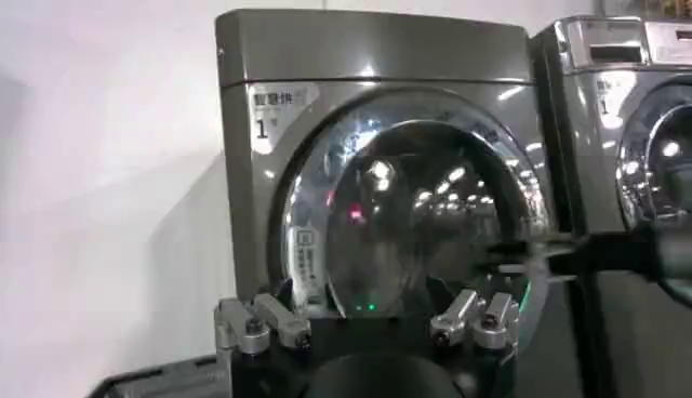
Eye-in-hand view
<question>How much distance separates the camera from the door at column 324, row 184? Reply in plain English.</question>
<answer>The range from the camera to the door at column 324, row 184 is 0.609 metres.</answer>
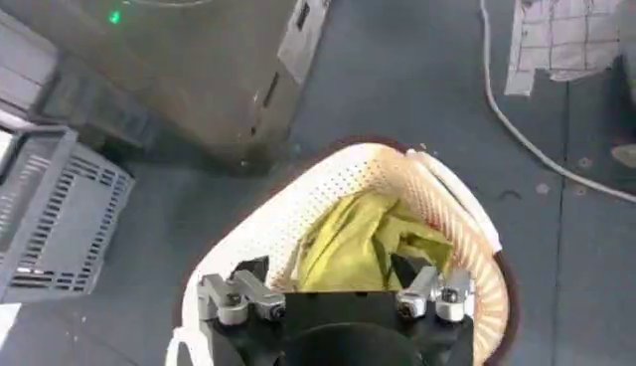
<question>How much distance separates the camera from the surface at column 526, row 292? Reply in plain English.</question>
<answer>The range from the camera to the surface at column 526, row 292 is 0.360 metres.</answer>
